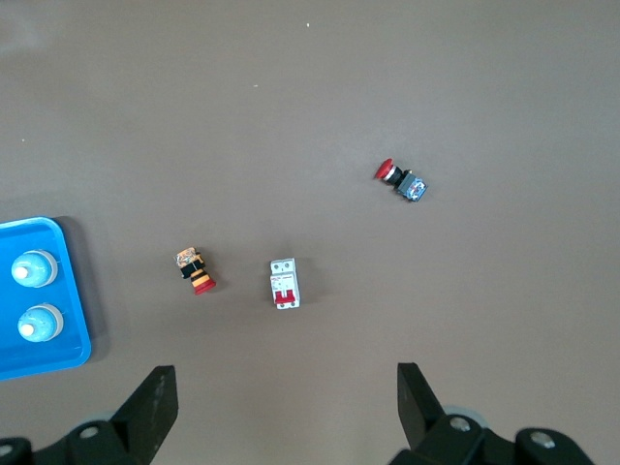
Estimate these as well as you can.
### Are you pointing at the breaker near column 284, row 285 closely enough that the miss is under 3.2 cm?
No

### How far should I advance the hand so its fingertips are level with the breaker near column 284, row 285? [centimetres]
Looks like 41.5 cm.

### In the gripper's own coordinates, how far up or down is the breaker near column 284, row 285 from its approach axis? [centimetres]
It's 6.8 cm down in the gripper's frame.

